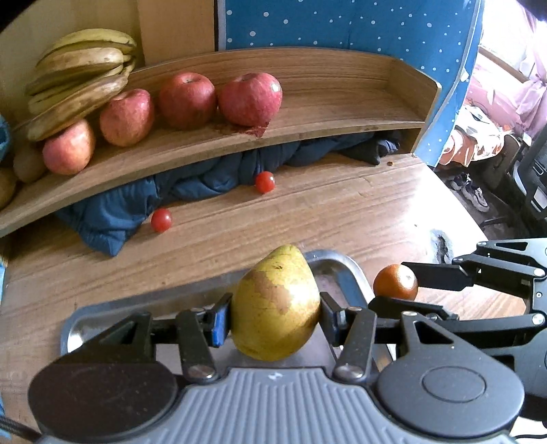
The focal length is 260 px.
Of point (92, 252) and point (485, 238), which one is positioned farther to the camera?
point (485, 238)

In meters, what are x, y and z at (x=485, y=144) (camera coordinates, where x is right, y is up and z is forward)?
(1.353, 0.592, 1.135)

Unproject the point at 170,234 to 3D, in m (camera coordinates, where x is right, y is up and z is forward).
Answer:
(-0.115, 0.003, 0.257)

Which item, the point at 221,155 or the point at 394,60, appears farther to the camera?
the point at 394,60

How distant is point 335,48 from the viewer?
0.292 m

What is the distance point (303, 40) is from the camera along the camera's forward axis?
0.887 feet

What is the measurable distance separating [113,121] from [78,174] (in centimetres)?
7.3

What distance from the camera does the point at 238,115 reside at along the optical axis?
239 millimetres

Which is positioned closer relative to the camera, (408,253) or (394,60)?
(408,253)

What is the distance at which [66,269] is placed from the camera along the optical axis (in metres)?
0.218

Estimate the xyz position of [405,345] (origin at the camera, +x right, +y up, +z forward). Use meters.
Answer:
(0.042, -0.035, 0.068)

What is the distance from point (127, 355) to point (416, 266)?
17.7 cm

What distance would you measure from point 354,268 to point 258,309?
0.143 meters

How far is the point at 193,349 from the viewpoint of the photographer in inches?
2.75

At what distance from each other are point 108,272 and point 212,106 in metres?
0.210

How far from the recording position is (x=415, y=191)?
32.2cm

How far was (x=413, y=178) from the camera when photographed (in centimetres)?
33.8

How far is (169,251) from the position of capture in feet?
0.806

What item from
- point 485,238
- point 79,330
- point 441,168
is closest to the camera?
point 79,330

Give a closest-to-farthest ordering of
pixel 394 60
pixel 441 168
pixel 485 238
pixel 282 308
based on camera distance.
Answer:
pixel 282 308 < pixel 485 238 < pixel 394 60 < pixel 441 168

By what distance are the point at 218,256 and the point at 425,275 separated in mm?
187

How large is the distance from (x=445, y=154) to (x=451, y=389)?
139.6 centimetres

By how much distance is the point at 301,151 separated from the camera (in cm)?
30.7
